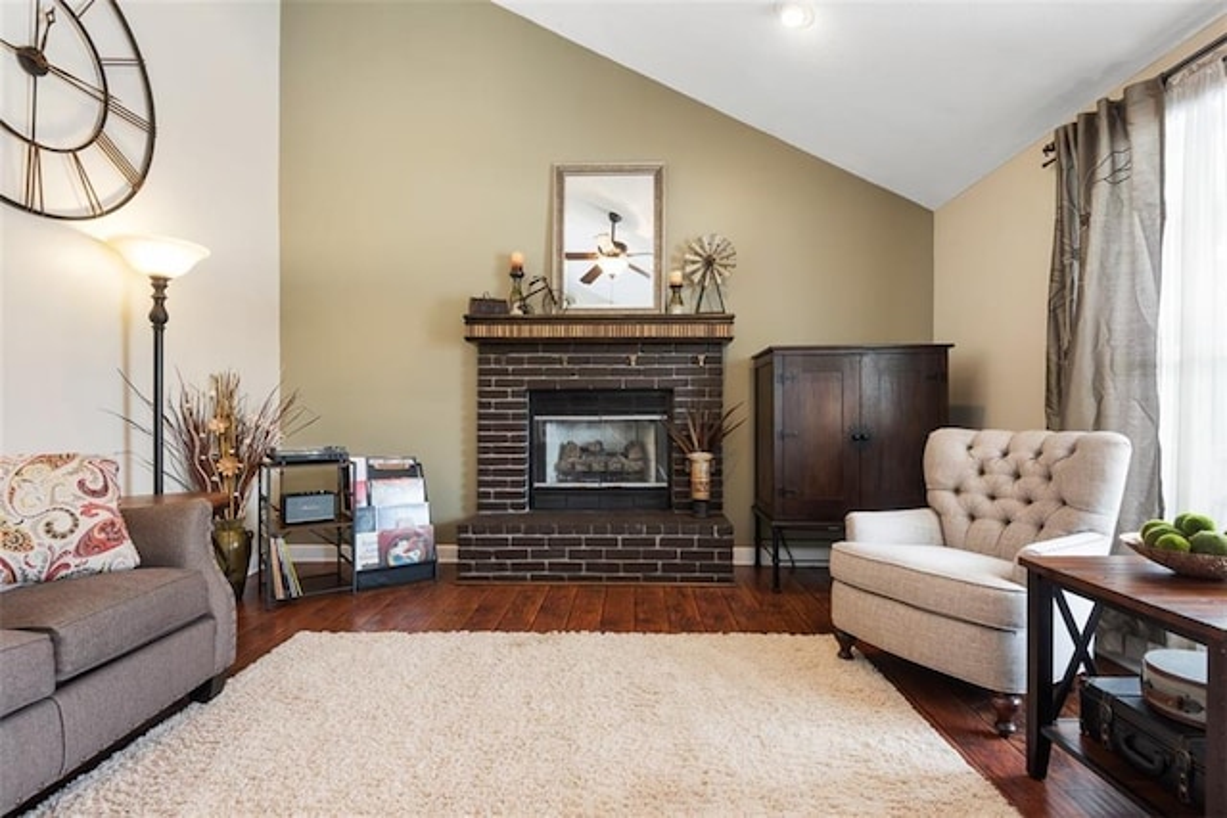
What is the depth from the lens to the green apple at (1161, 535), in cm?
141.1
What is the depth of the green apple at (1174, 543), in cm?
135.9
